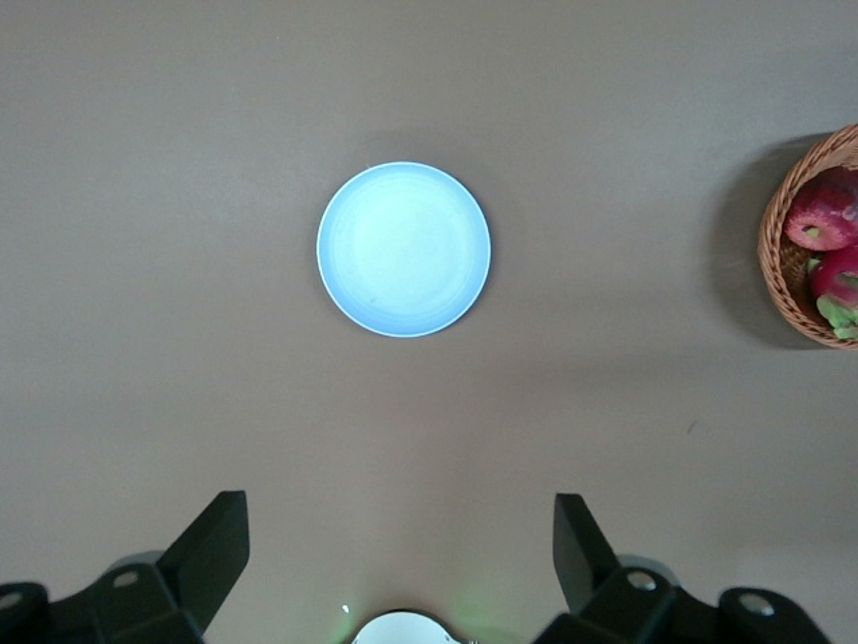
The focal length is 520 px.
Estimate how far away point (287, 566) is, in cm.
69.1
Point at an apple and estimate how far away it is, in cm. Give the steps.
Pixel: (819, 219)
Edge pixels: (820, 172), (820, 251)
Apparent size = 251 − 172 = 79 px
Actual size ≈ 8.0 cm
Depth = focal length × actual size ÷ apparent size = 520 × 8.0 ÷ 79 = 52.7 cm
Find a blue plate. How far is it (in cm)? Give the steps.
Pixel: (404, 247)
Edge pixels: (317, 250), (491, 250)
Apparent size = 491 − 317 = 174 px
Actual size ≈ 19.9 cm
Depth = focal length × actual size ÷ apparent size = 520 × 19.9 ÷ 174 = 59.5 cm
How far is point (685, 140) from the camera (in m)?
0.58
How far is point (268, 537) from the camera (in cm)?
68.3
